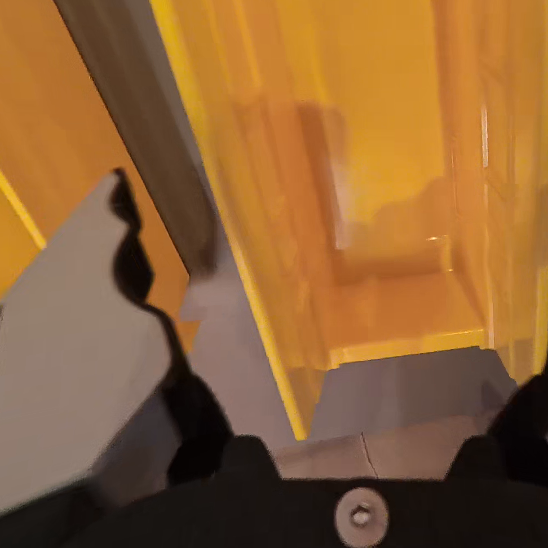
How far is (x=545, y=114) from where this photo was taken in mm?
113

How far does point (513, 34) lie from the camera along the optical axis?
0.118 m

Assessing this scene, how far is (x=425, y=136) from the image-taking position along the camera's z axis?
22.1 cm

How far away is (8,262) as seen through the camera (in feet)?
1.001

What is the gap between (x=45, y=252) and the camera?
0.347ft

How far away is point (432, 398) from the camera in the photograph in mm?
371

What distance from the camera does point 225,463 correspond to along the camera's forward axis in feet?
0.214

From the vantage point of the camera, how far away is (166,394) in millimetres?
75

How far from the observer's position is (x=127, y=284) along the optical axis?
101mm
